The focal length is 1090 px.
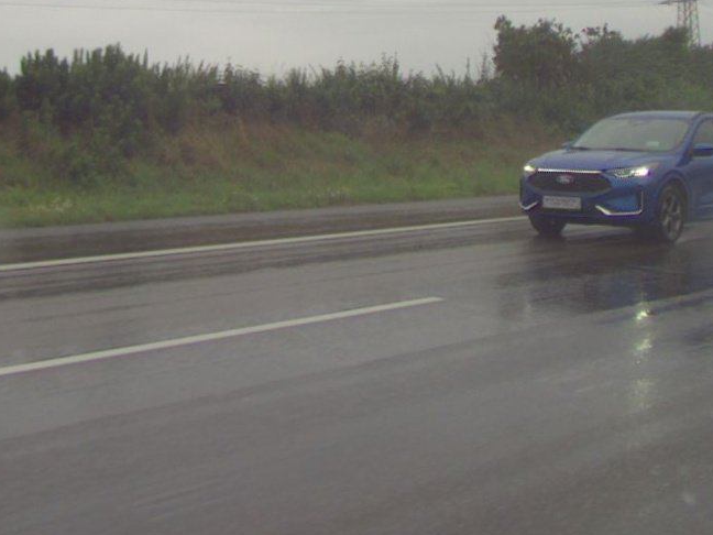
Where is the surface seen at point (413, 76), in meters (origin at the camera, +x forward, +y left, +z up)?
(29.06, -1.48, 4.85)

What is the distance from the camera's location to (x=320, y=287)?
950 centimetres

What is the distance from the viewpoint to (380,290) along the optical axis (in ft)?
31.5

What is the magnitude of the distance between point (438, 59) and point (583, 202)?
17.2 meters

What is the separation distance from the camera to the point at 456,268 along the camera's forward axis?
11.2 m

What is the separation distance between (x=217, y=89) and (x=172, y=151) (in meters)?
3.55

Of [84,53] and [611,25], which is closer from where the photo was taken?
[84,53]

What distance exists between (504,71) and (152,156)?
15.0 meters

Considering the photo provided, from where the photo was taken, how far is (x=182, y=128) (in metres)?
22.9

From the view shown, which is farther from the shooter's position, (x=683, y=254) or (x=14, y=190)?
(x=14, y=190)

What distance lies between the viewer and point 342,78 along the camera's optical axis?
27690mm

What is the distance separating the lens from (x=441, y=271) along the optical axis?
35.2 feet

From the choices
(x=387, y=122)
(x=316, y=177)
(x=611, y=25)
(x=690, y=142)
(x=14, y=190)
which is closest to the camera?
(x=690, y=142)

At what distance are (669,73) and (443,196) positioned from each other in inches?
836

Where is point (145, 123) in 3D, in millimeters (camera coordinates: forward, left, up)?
(22011, 4325, 2795)

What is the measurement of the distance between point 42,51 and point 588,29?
21.7 meters

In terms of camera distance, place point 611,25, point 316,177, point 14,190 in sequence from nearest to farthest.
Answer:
point 14,190 < point 316,177 < point 611,25

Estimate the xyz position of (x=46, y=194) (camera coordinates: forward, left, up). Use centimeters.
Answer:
(1806, 524, 114)

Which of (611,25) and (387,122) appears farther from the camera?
(611,25)

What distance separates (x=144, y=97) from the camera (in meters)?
22.3

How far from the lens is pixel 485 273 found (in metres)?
10.8

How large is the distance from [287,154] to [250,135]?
41.2 inches

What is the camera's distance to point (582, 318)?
14337 mm
